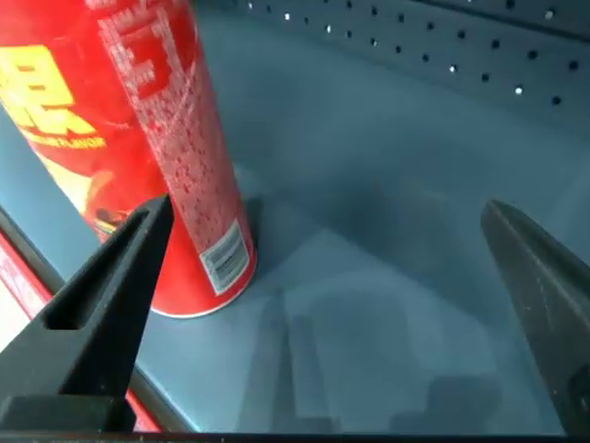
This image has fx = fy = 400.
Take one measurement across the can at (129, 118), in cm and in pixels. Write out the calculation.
Physical span ≈ 6.1 cm
Edge pixels: (51, 173), (206, 66)
Span in the image = √((206 − 51)² + (173 − 66)²) = 188 px
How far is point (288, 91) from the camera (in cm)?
32.0
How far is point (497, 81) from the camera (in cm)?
27.7
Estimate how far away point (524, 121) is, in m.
0.271
